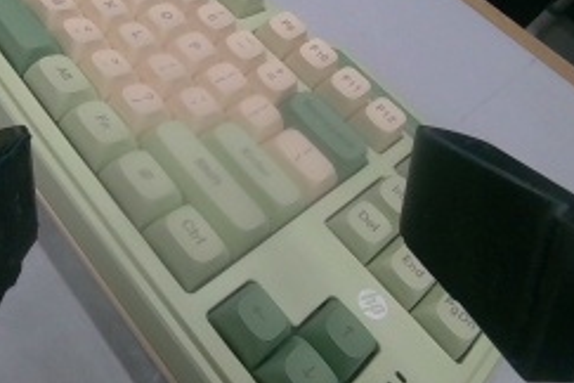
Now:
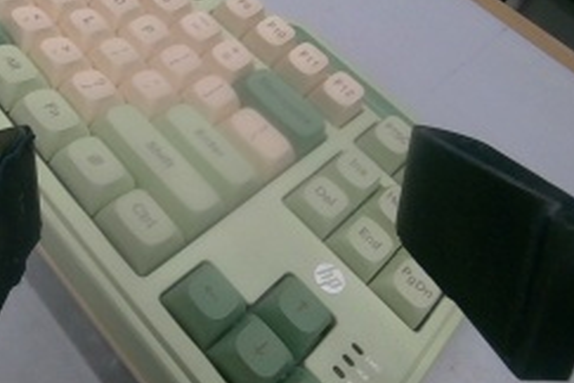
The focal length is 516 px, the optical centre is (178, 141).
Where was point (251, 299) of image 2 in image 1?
[296, 321]
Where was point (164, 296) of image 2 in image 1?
[211, 314]
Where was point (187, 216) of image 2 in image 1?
[235, 234]
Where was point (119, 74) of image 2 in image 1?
[167, 89]
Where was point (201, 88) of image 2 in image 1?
[247, 107]
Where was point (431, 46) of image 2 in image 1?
[461, 74]
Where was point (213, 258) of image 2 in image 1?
[259, 278]
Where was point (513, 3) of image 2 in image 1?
[535, 33]
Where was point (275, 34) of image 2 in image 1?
[317, 57]
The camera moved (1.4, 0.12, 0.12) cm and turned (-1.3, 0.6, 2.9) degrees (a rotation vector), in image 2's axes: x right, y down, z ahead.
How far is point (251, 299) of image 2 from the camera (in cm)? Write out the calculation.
Match in image 1: (296, 321)
Lens distortion: small
Corrected for the turn = (296, 321) rotated by (1.3, -0.6, -2.9) degrees = (298, 302)
Parallax in x = 298 - 251 = 47 px
Pixels from centre = 298 - 178 = 120 px
Depth = (focal length × move right - pixels from centre × move ahead) / parallax = (516 × 1.4 - 120 × 0.12) / 47 = (722.4 - 14.4) / 47 = 708 / 47 = 15.1 cm
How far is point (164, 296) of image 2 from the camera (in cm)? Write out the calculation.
Match in image 1: (211, 314)
Lens distortion: small
Corrected for the turn = (211, 314) rotated by (1.3, -0.6, -2.9) degrees = (214, 299)
Parallax in x = 214 - 164 = 50 px
Pixels from centre = 214 - 178 = 36 px
Depth = (focal length × move right - pixels from centre × move ahead) / parallax = (516 × 1.4 - 36 × 0.12) / 50 = (722.4 - 4.32) / 50 = 718.08 / 50 = 14.4 cm
